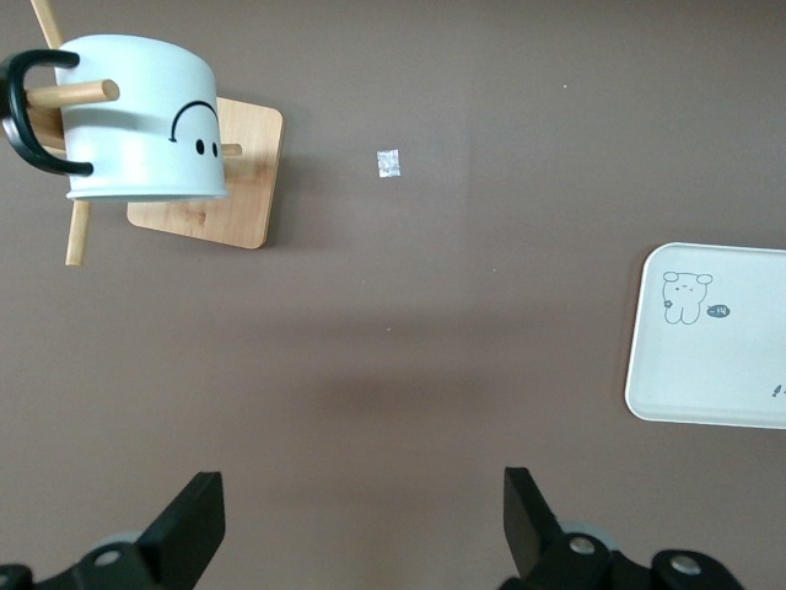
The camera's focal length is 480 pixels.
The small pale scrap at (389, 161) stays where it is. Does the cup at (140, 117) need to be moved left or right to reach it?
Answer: Right.
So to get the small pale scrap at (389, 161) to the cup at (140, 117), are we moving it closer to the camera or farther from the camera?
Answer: Closer.
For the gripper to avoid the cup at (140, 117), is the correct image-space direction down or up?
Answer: Down.
